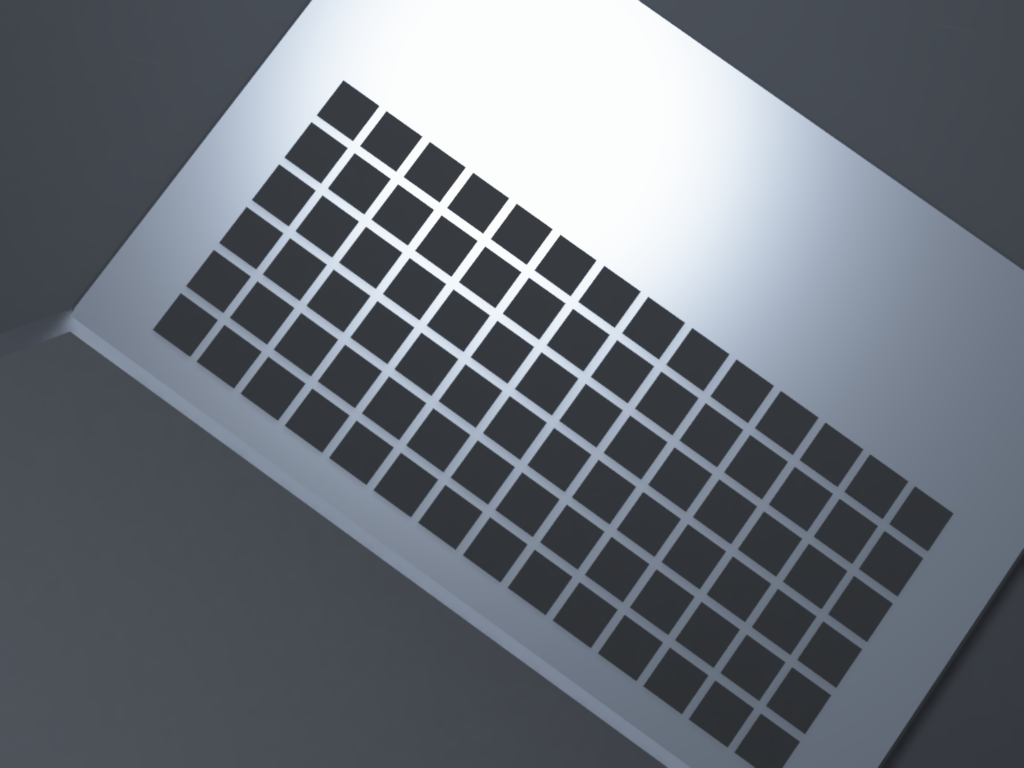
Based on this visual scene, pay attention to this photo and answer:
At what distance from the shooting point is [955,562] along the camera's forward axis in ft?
1.339

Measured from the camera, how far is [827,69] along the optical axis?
0.437 metres

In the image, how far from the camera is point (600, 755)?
1.228 feet

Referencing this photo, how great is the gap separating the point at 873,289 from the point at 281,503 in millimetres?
219

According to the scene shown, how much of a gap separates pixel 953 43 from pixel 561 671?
272 millimetres

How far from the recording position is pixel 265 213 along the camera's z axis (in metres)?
0.415

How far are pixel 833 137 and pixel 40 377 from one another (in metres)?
0.282

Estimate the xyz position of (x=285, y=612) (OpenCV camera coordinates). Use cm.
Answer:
(-6.6, 6.7, 34.3)

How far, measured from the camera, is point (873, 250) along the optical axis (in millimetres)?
418

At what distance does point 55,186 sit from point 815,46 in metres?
0.284

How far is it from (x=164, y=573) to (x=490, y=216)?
168 millimetres

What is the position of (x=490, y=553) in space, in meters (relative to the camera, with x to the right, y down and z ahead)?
(-0.007, 0.058, 0.404)

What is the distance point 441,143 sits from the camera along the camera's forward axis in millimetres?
419

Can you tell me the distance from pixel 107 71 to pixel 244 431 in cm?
14.4

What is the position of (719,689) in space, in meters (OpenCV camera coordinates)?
(0.071, 0.104, 0.401)

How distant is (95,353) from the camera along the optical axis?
39.8 cm

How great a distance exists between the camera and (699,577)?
405mm

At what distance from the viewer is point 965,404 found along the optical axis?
1.357 ft
